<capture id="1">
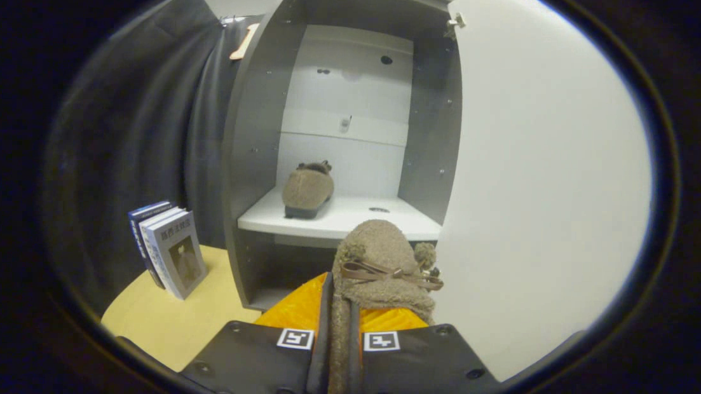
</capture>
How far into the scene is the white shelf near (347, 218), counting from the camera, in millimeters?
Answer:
354
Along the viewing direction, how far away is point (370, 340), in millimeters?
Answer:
62
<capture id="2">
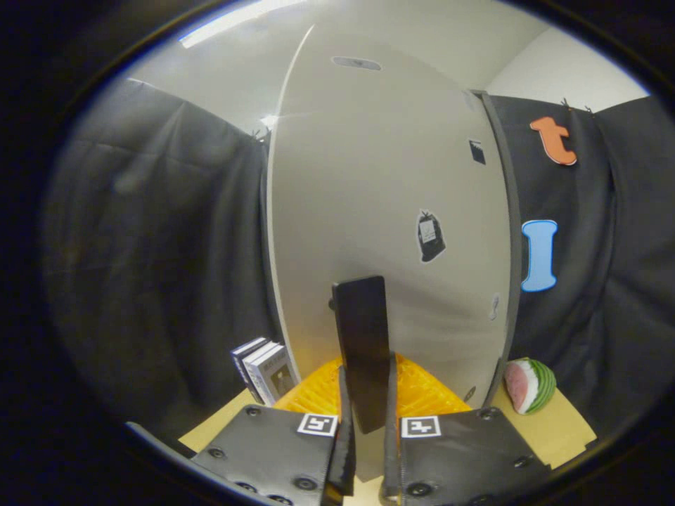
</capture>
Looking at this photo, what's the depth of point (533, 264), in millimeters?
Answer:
616
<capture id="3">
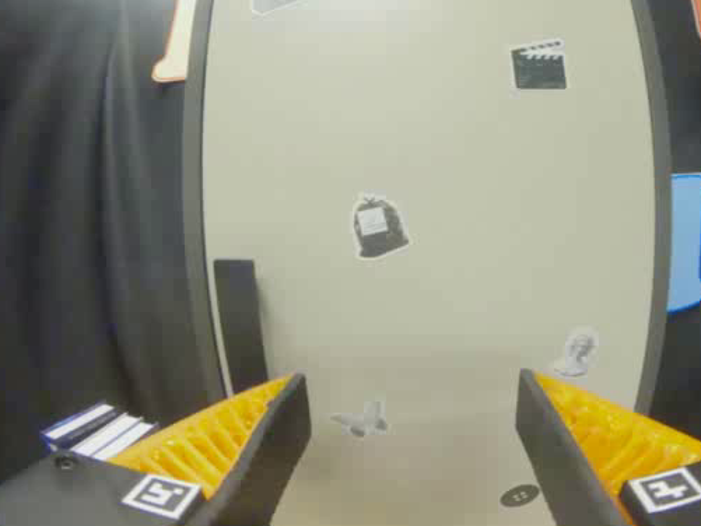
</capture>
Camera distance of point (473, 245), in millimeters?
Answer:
325
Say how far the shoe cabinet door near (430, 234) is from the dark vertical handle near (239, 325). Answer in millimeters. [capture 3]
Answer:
155
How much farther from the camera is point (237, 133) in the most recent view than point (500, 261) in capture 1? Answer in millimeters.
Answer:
125
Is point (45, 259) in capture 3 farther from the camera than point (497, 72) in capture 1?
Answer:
yep
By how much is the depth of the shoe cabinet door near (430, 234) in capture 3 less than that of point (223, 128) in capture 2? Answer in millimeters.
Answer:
526
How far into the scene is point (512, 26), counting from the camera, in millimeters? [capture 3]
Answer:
292
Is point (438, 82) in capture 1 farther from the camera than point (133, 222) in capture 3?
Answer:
nope
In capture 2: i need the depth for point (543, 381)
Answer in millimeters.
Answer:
355
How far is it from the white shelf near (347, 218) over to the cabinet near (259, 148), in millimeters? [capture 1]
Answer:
223
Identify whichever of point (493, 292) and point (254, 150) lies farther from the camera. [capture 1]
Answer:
point (254, 150)
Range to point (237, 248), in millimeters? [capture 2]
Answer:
969
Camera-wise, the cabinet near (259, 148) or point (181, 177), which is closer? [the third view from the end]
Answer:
cabinet near (259, 148)
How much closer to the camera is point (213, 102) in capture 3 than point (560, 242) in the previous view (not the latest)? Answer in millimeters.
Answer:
235
